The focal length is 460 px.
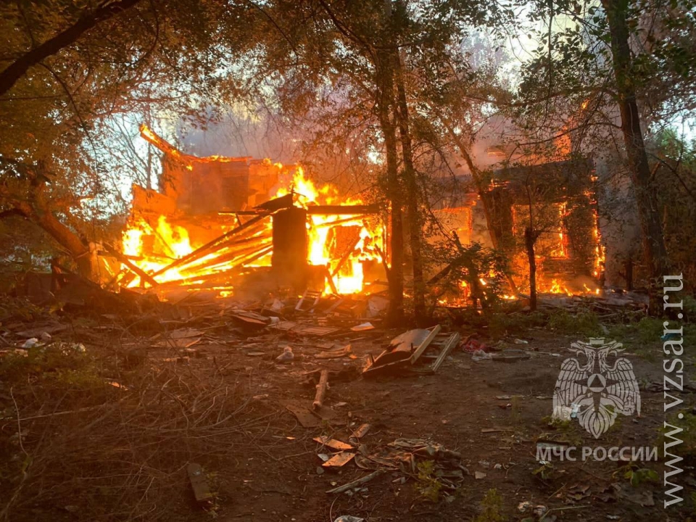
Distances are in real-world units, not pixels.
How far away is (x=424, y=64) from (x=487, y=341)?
18.2 feet

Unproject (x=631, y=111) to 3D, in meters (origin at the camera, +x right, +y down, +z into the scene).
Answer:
(6.40, -3.38, 10.30)

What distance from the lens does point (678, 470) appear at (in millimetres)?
3791

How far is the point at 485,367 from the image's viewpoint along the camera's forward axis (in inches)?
299

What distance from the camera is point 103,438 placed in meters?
4.10

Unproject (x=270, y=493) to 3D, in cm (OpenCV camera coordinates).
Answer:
(-68, 204, 399)

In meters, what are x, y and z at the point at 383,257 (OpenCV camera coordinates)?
(0.89, -0.10, 11.30)

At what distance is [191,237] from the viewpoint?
27.8 meters

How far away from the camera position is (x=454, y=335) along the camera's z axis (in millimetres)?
9039

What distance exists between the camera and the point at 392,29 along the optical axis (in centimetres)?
625

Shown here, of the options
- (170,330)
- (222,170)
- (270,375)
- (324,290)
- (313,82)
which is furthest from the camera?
(222,170)

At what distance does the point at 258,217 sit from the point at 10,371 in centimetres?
1023

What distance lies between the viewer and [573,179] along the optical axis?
10594 millimetres

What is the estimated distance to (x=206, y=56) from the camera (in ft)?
20.1

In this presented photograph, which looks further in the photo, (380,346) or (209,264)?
(209,264)

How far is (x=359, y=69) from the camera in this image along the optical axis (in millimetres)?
6508

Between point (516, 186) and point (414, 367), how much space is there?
12.2m

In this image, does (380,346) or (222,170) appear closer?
(380,346)

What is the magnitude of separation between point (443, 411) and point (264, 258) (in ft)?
39.2

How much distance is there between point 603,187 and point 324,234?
9199mm

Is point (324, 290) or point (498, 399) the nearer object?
point (498, 399)

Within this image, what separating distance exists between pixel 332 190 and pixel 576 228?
8309 mm

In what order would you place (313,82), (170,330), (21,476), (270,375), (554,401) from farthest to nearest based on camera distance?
1. (170,330)
2. (313,82)
3. (270,375)
4. (554,401)
5. (21,476)
